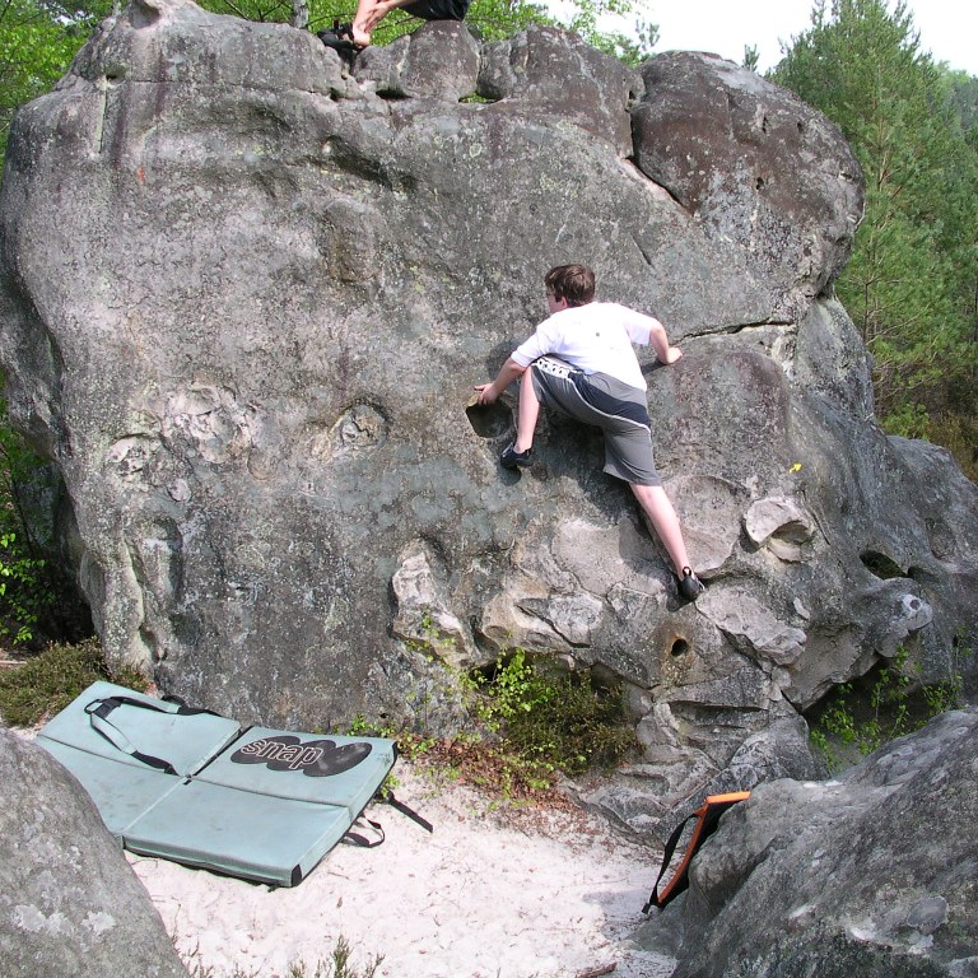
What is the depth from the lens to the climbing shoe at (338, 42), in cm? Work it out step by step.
Edge pixels: (317, 32), (354, 64)
True size across the view ≈ 21.4 cm
Size in the image = √((354 − 317)² + (64 − 32)²) = 49 px
Focal length ≈ 1390 px
Depth = focal length × true size / size in the image = 1390 × 21.4 / 49 = 607.1 cm
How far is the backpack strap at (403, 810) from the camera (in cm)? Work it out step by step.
Edge pixels: (380, 791), (431, 833)
True size across the view ≈ 24.9 cm
Size in the image = √((431 − 380)² + (833 − 791)²) = 66 px
Depth = focal length × true size / size in the image = 1390 × 24.9 / 66 = 524.4 cm
